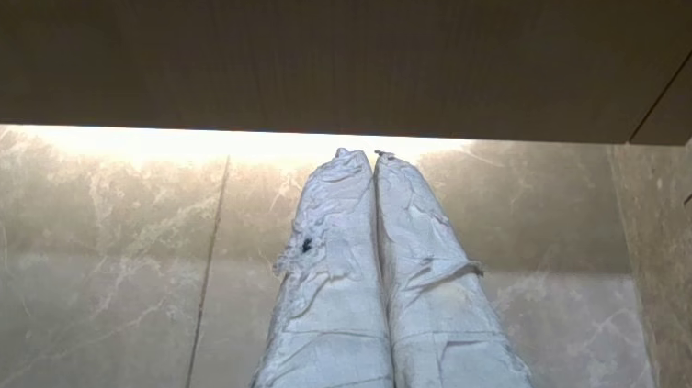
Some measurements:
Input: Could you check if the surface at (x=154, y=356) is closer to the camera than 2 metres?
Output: yes
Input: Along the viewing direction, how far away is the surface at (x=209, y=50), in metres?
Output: Close to 0.546 metres.
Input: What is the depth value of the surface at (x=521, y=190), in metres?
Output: 0.839 metres.
